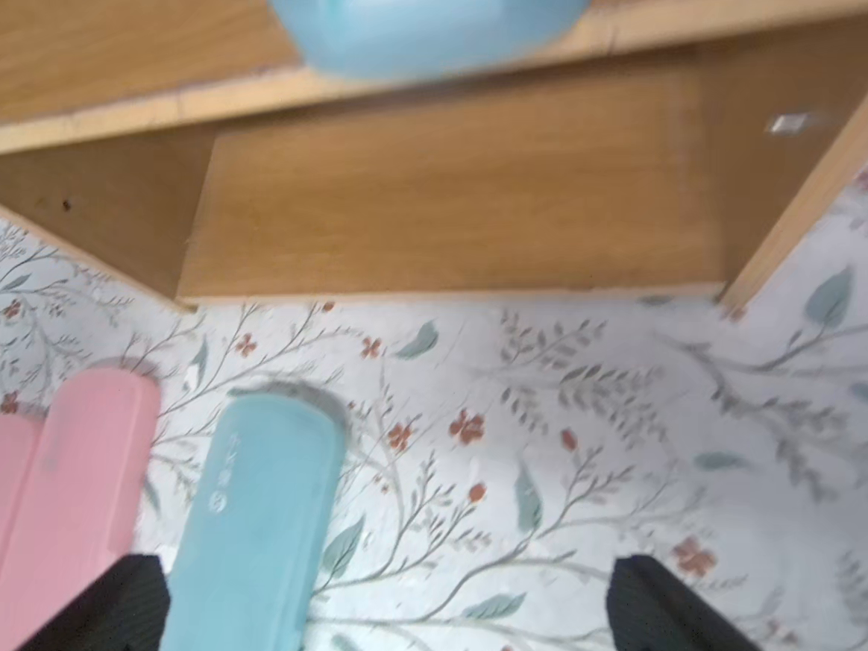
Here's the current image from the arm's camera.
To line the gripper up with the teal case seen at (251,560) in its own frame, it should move 7 cm to the left and 13 cm down.
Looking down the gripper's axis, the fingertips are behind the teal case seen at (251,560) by 11 cm.
